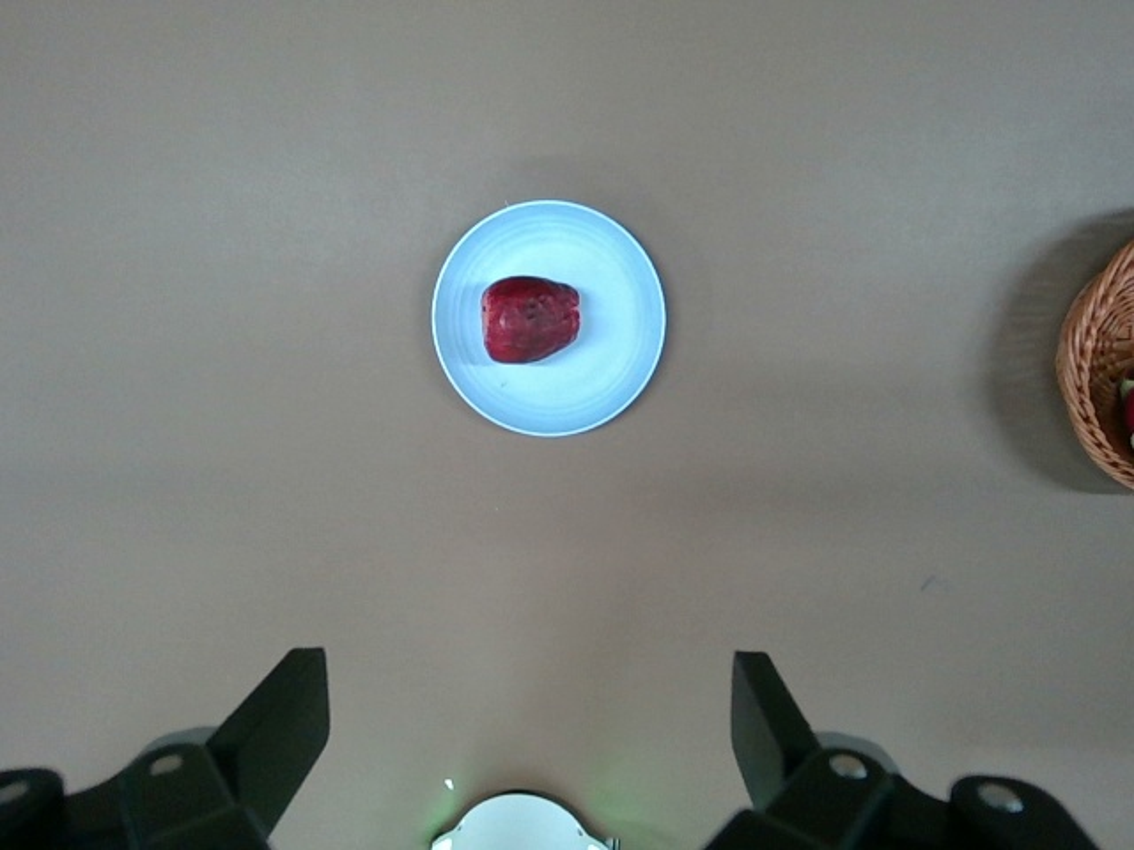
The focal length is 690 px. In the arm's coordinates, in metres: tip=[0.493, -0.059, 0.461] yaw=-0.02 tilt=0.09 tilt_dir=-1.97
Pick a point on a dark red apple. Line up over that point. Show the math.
Dark red apple: at (528, 314)
Where the gripper would land: (578, 413)
Error right in the picture: about -0.037 m
Error up in the picture: about 0.088 m
Picture right, in the arm's axes = (cos(yaw), sin(yaw)) = (cos(-0.02), sin(-0.02)) = (1.000, -0.020)
Picture up, in the arm's axes = (-sin(yaw), cos(yaw)) = (0.020, 1.000)
Move = error right * picture right + error up * picture up = -0.037 * (1.000, -0.020) + 0.088 * (0.020, 1.000) = (-0.035, 0.089) m
Goal = tip + move = (0.493, -0.059) + (-0.035, 0.089) = (0.458, 0.030) m
Distance to move = sqrt((-0.035)^2 + 0.089^2) = 0.096 m
Lined up before the move (within 0.02 m)? 0.096 >= 0.02, so no
